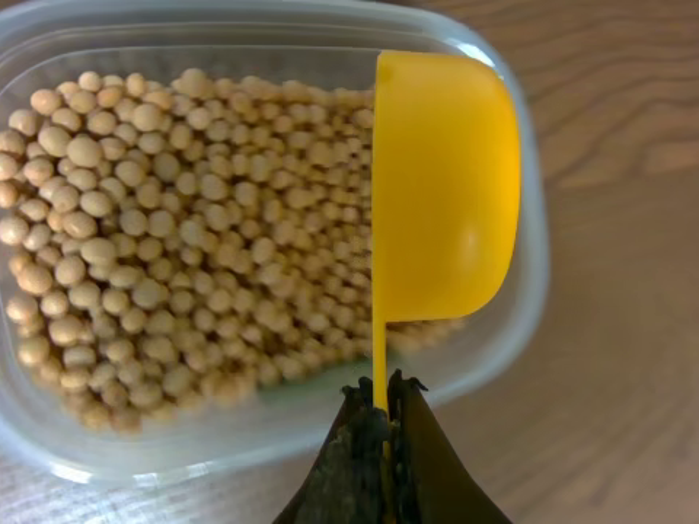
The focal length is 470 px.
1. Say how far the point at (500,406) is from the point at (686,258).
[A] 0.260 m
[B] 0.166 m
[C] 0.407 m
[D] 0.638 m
B
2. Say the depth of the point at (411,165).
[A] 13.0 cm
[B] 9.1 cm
B
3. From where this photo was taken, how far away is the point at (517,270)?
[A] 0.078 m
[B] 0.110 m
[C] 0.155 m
C
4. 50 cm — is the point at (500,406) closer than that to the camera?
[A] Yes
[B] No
A
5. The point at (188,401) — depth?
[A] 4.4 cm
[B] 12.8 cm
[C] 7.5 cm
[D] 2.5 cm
B
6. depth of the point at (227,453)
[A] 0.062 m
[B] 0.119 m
B
